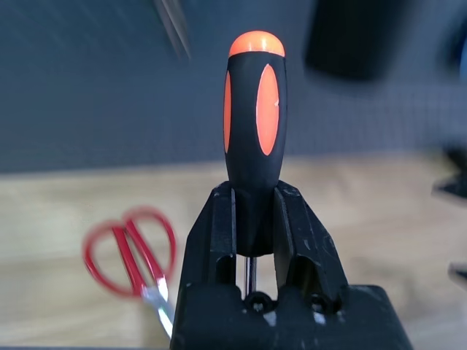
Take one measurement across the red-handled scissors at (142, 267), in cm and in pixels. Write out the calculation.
Real size ≈ 8.0 cm
Edges: (121, 295), (172, 229)
Size in the image = √((172 − 121)² + (295 − 229)²) = 83 px
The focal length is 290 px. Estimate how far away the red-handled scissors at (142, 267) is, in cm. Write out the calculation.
Depth = focal length × real size / size in the image = 290 × 8.0 / 83 = 28.0 cm
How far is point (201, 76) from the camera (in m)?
0.274
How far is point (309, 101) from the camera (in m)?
0.335
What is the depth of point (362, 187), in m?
0.412
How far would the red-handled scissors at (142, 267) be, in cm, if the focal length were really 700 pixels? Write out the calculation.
Depth = focal length × real size / size in the image = 700 × 8.0 / 83 = 67.5 cm
